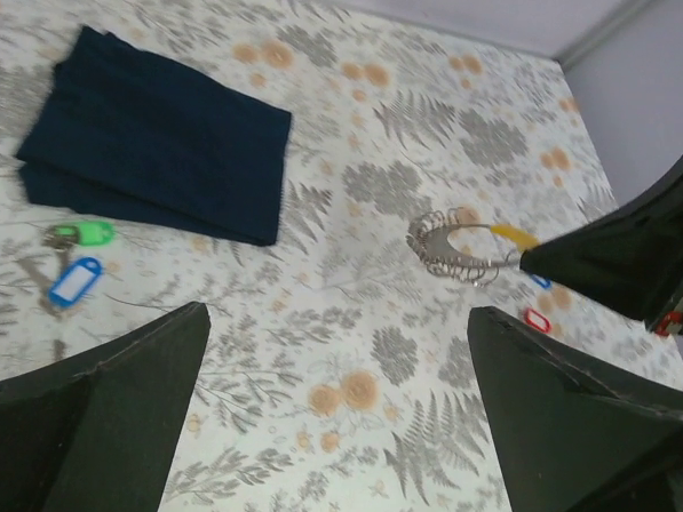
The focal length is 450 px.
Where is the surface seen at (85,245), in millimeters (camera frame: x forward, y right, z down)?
(381, -220, -9)

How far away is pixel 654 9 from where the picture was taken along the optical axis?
0.763 meters

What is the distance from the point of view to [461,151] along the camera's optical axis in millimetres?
647

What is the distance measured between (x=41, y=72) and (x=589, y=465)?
1.691 feet

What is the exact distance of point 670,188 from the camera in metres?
0.247

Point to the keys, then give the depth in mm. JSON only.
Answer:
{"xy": [74, 281], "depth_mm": 364}

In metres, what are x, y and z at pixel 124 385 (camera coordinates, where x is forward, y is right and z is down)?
(0.095, -0.046, 0.028)

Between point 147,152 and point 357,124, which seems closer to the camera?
point 147,152

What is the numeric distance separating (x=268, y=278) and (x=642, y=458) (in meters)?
0.400

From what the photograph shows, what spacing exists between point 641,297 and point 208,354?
334 mm

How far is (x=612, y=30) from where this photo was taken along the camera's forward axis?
0.819 meters

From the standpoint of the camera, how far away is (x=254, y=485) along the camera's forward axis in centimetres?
37.5

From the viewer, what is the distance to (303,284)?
1.513 feet

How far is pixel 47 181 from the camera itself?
0.370m

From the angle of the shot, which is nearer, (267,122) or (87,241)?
(87,241)

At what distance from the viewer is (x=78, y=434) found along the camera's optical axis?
79mm

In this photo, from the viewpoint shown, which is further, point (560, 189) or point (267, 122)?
point (560, 189)

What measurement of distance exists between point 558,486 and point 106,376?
0.308 feet
